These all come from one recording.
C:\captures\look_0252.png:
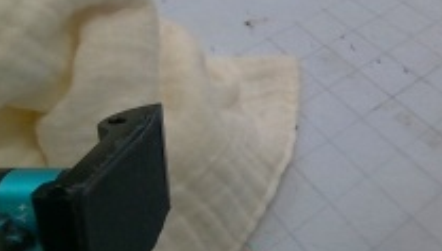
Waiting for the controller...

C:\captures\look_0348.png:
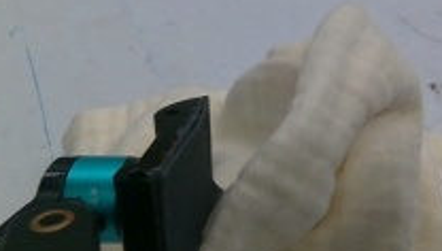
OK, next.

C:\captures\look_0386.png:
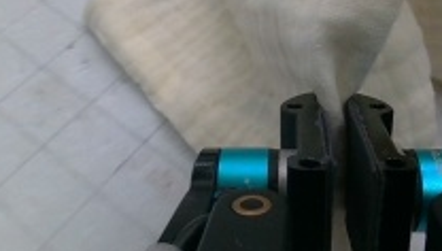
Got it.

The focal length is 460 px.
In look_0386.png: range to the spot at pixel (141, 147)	5.9 in
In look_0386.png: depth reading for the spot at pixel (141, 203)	5.5 in
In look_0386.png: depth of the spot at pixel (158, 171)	5.7 in
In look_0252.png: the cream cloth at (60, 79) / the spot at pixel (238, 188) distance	2.8 in
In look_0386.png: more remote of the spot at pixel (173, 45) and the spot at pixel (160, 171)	the spot at pixel (173, 45)
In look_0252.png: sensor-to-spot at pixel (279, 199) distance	7.1 in
